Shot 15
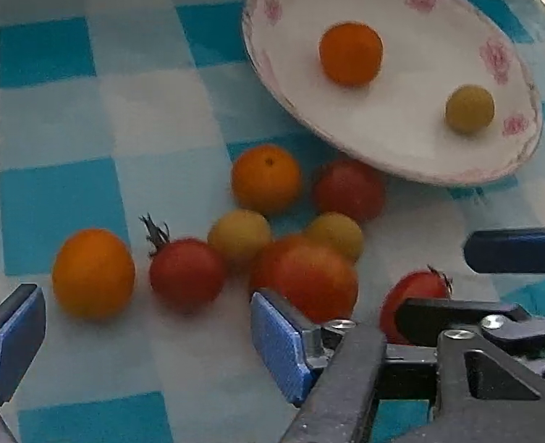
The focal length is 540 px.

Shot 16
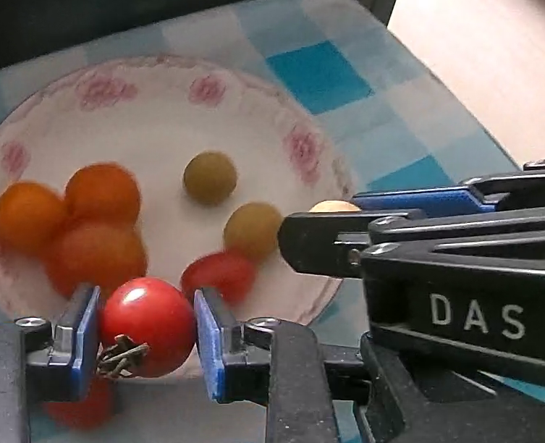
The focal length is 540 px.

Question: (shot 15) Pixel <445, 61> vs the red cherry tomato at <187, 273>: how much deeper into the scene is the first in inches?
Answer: 5

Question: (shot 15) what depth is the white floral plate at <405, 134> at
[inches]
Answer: 11

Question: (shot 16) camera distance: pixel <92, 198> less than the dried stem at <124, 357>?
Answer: No.

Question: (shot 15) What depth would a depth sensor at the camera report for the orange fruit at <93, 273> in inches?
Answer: 7

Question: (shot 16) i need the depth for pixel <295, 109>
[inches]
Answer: 11

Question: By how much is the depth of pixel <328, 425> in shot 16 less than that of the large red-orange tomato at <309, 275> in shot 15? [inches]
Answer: 5

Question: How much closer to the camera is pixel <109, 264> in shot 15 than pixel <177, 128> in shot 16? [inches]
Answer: 4

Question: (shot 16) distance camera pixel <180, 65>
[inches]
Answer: 11

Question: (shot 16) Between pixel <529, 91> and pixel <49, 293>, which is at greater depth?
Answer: pixel <529, 91>

